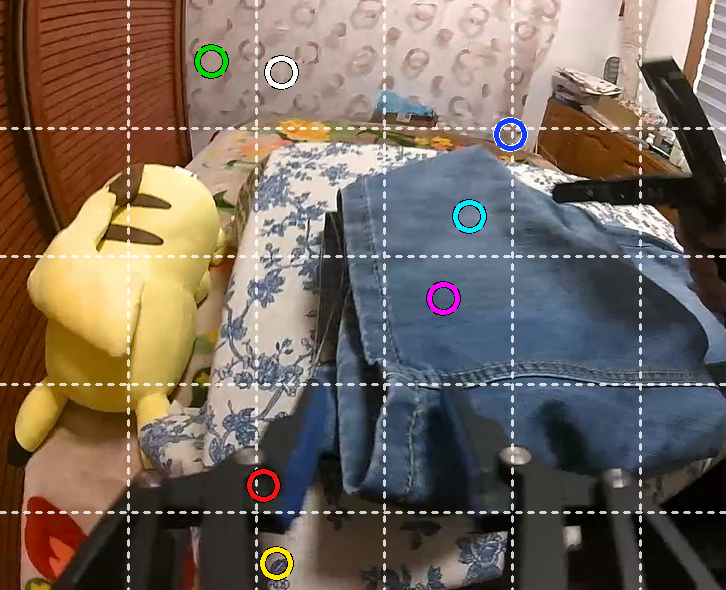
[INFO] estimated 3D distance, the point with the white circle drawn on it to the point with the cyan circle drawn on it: 80.3 in
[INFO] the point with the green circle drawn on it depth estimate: 62.2 in
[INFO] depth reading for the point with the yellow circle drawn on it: 4.7 in
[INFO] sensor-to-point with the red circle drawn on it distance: 2.8 in
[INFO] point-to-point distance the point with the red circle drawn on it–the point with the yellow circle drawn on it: 3.6 in
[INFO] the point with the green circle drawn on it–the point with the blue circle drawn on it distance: 78.1 in
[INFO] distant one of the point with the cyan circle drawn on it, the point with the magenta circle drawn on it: the point with the cyan circle drawn on it
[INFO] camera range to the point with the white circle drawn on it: 67.4 in
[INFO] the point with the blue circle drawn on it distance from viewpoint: 80.7 in
